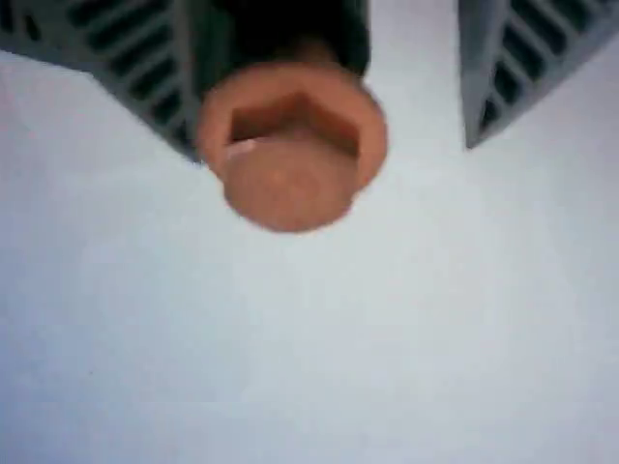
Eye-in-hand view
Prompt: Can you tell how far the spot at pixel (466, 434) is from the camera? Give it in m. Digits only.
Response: 0.21

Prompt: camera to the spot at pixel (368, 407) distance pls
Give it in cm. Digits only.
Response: 20

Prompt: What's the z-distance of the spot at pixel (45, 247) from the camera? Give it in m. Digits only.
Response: 0.19

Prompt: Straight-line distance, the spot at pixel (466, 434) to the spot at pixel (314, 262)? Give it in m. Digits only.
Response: 0.11

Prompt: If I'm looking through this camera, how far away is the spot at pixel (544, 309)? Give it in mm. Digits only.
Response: 245

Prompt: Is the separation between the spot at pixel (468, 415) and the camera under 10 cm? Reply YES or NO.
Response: NO

